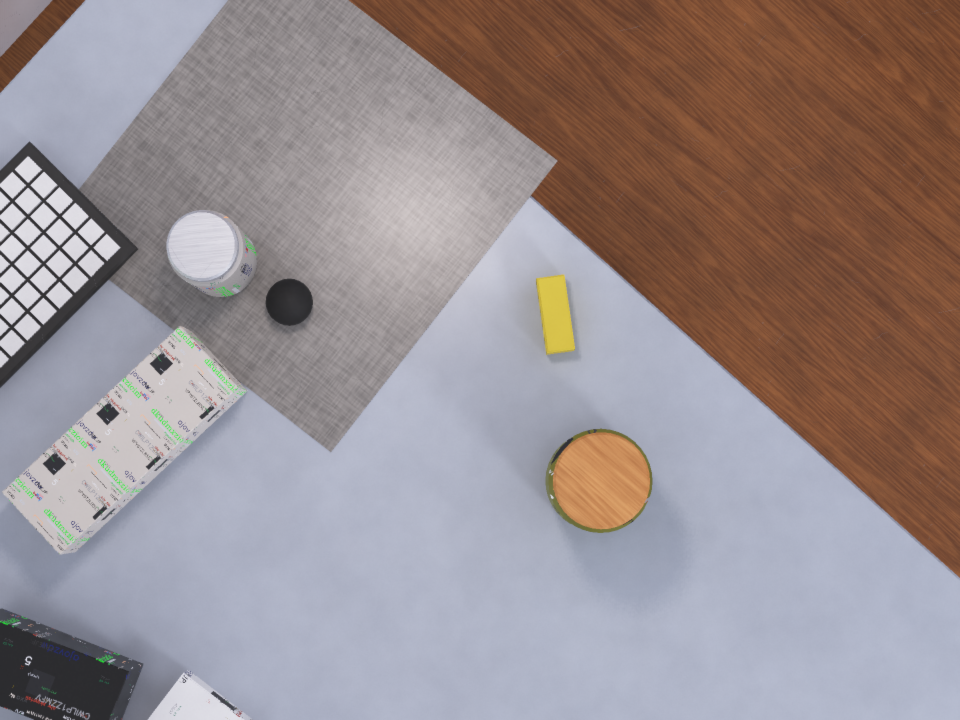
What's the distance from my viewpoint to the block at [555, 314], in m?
approx. 1.82 m

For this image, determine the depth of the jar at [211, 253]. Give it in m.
approx. 1.72 m

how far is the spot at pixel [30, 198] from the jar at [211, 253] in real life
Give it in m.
approx. 0.21 m

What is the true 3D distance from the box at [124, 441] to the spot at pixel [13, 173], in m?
approx. 0.26 m

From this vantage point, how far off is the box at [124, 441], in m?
approx. 1.77 m

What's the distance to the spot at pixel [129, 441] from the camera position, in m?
approx. 1.77 m

